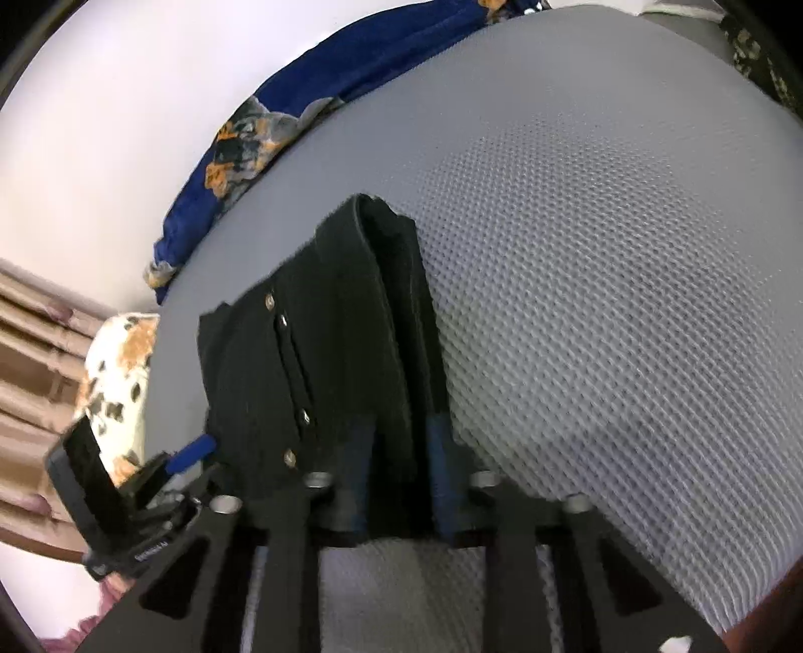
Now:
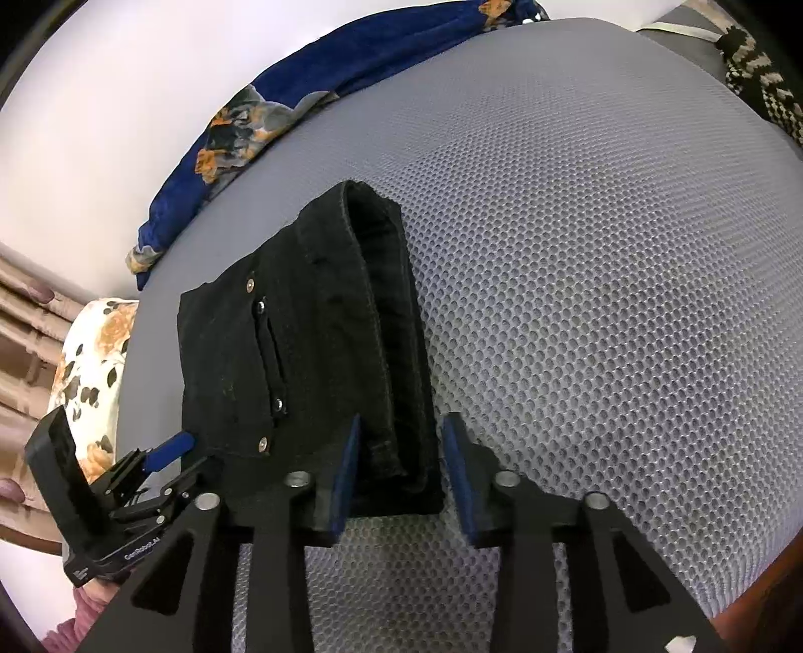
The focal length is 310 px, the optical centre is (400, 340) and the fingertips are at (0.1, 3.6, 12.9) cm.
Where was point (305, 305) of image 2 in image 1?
[324, 319]
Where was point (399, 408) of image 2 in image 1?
[415, 412]
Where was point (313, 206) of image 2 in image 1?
[328, 223]
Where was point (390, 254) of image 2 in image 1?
[404, 272]
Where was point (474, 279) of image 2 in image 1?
[487, 284]
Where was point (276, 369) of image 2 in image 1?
[300, 382]
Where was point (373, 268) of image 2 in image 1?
[388, 283]
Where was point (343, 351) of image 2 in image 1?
[363, 360]
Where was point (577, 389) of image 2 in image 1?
[593, 379]
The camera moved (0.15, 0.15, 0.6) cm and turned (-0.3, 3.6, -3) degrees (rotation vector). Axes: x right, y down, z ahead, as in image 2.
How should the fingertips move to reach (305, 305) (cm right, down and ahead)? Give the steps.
Same point in image 1: (324, 319)
Lens distortion: small
With the camera's turn undone = (324, 319) rotated by (0.3, -3.6, 3) degrees = (304, 312)
Parallax in y = 312 - 305 = 7 px, too small to triangulate
Depth ~ 16.2 cm
Right of the camera ~ -5.2 cm
Down from the camera ~ -1.9 cm
From the fingertips = (right, down, depth) - fingertips = (-5.2, -1.9, 16.2) - (0.1, 3.6, 12.9) = (-5.3, -5.5, 3.3) cm
Between the fingers? no
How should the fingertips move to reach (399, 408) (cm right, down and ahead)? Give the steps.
Same point in image 1: (415, 412)
Lens distortion: small
With the camera's turn undone = (415, 412) rotated by (0.3, -3.6, 3) degrees = (392, 410)
Parallax in x = 392 - 399 = -7 px, too small to triangulate
Depth ~ 13.9 cm
Right of the camera = (x - centre x) * depth / focal length = (399 - 400) * 13.9 / 310 = 0.0 cm
Down from the camera = (y - centre y) * depth / focal length = (408 - 340) * 13.9 / 310 = 3.0 cm
From the fingertips = (right, down, depth) - fingertips = (0.0, 3.0, 13.9) - (0.1, 3.6, 12.9) = (-0.1, -0.6, 1.0) cm
Between the fingers? maybe
